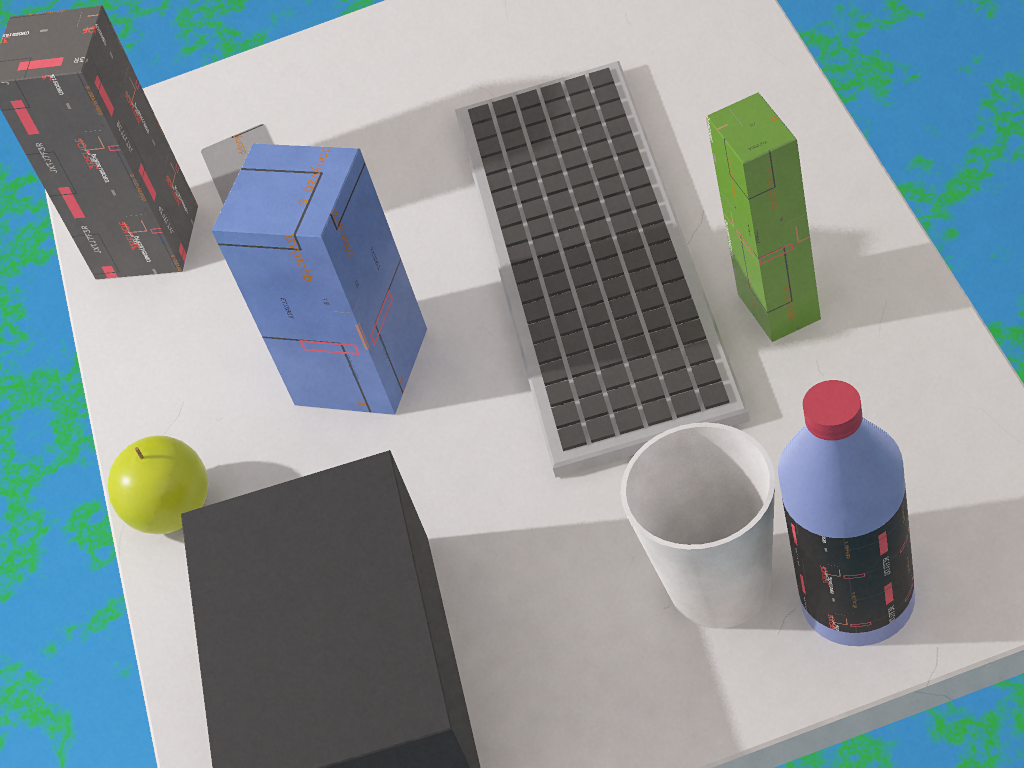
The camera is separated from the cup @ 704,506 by 1.17 m.
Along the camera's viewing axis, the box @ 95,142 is 1.34 m out.
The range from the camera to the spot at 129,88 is 1.37 m.
